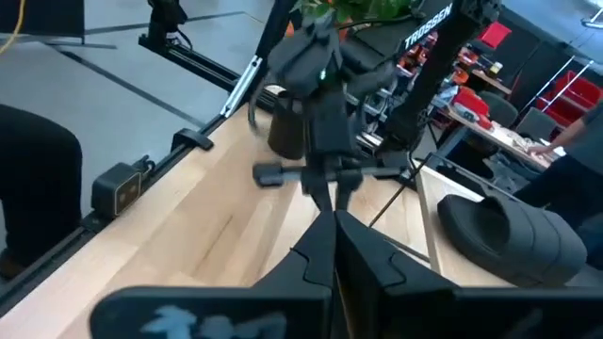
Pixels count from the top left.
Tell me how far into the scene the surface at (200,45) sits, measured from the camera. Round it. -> Seen from the camera, the surface at (200,45) lies at a depth of 2.8 meters.
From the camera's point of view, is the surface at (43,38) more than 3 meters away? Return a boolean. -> False
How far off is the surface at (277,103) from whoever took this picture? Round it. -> The surface at (277,103) is at a depth of 0.6 meters.
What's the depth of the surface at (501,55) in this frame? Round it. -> The range from the camera to the surface at (501,55) is 3.9 meters.
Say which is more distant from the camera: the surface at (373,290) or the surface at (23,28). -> Between the surface at (373,290) and the surface at (23,28), the more distant from the lens is the surface at (23,28).
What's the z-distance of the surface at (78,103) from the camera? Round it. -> The camera sees the surface at (78,103) at a depth of 1.6 meters.
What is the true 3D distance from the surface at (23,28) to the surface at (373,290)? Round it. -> The vector from the surface at (23,28) to the surface at (373,290) has a length of 2.6 meters.
